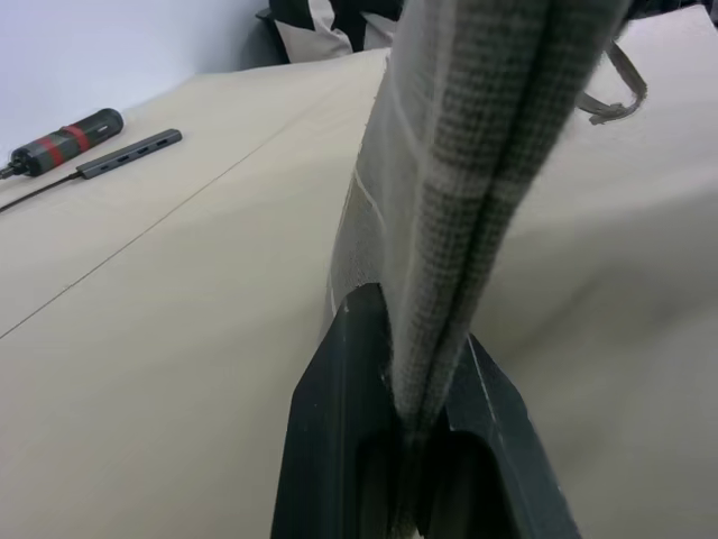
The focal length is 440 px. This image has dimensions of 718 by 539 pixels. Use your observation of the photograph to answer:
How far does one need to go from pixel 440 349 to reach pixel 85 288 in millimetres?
263

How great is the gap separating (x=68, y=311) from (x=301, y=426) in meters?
0.236

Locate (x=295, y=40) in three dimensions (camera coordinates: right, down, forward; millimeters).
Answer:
(-114, -428, 816)

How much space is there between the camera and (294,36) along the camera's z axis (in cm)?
81.1

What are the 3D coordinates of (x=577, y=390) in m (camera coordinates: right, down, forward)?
(0.069, 0.037, 0.138)

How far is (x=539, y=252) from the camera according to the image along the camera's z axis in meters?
0.196

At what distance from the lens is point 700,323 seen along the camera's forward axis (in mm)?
149

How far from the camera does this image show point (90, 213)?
14.07 inches

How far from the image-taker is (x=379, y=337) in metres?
0.071

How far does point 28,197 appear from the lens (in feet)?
1.392

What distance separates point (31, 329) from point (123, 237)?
92 millimetres

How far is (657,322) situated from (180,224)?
279 millimetres

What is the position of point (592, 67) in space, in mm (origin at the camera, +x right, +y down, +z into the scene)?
(26, -23, 48)

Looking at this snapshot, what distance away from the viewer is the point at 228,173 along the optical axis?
36.8cm

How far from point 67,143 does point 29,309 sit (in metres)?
0.342

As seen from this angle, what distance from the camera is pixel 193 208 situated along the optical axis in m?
0.323

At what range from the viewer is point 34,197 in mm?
425
